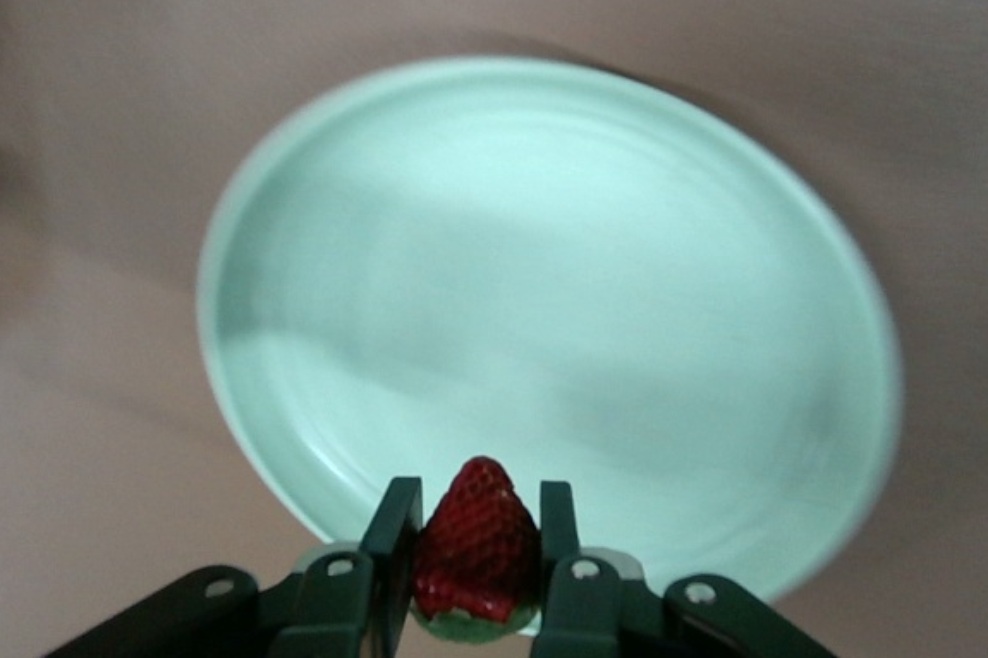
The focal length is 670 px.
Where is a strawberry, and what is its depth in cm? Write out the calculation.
Pixel: (476, 555)
Opposite edges: (477, 457), (477, 641)
Apparent size = 641 − 457 = 184 px
True size ≈ 3.8 cm
Depth = focal length × true size ÷ apparent size = 670 × 3.8 ÷ 184 = 13.8 cm
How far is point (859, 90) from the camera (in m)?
0.16
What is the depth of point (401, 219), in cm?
19.7
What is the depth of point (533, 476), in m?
0.23
